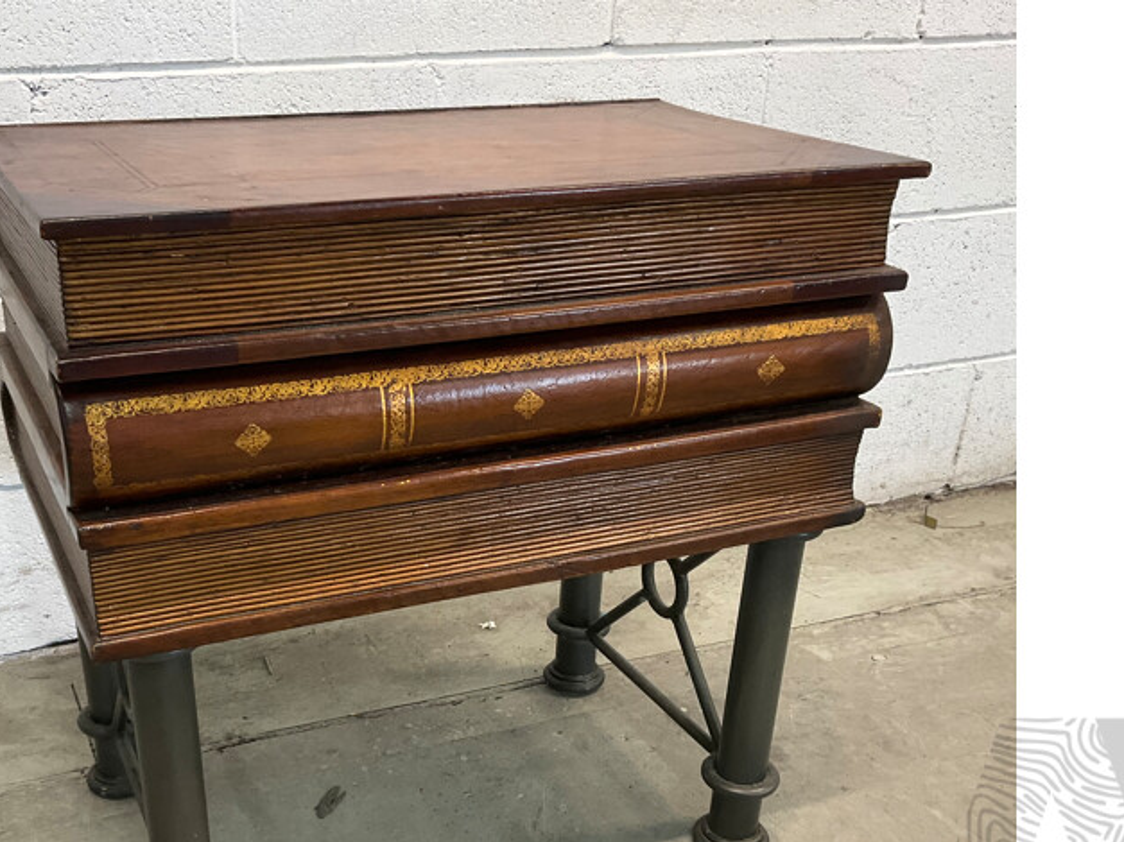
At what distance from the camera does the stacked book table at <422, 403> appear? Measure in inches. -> About 47.7 in from the camera.
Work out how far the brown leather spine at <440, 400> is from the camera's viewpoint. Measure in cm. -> 121.5 cm, roughly.
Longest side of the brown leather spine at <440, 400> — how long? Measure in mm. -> It's 606 mm long.
